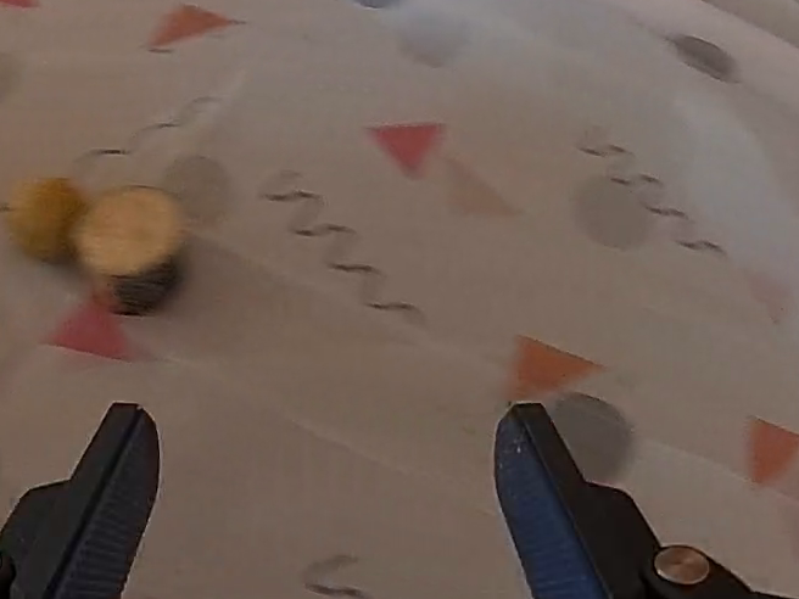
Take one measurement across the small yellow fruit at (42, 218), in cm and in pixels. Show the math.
Actual size: about 2.6 cm
Endpoints: (30, 259), (54, 178)
Apparent size = sqrt((54 - 30)^2 + (259 - 178)^2) = 84 px
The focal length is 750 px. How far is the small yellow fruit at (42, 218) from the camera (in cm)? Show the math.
Distance = focal length * actual size / apparent size = 750 * 2.6 / 84 = 23.2 cm
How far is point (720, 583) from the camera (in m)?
0.07
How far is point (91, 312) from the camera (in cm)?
22.5
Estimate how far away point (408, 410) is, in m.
0.21
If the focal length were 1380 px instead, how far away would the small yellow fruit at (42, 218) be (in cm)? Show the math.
Distance = focal length * actual size / apparent size = 1380 * 2.6 / 84 = 42.7 cm
